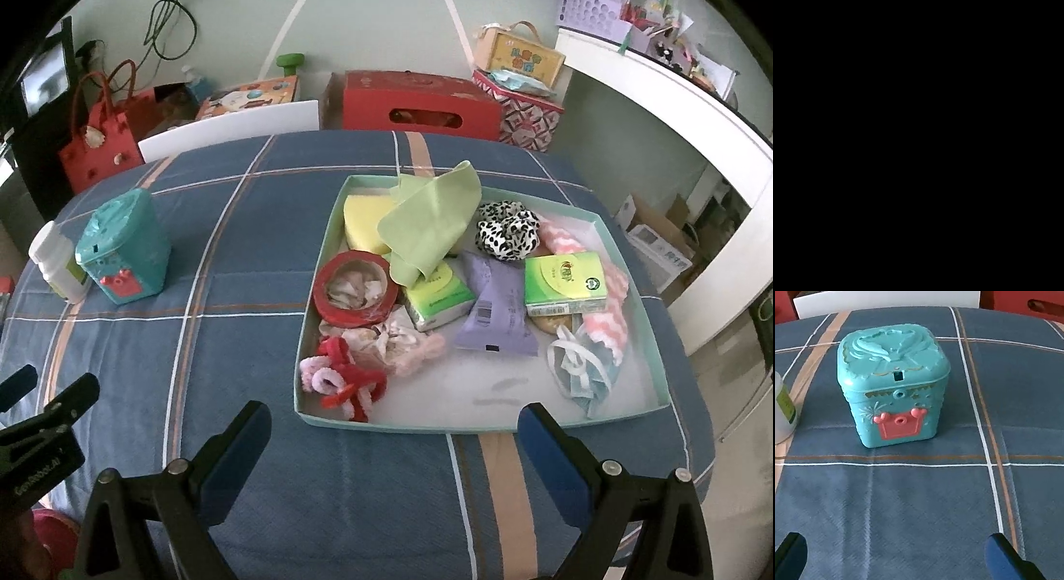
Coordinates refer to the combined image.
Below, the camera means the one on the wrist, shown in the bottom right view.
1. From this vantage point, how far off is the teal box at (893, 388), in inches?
About 7 in.
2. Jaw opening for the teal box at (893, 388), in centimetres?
About 8 cm.
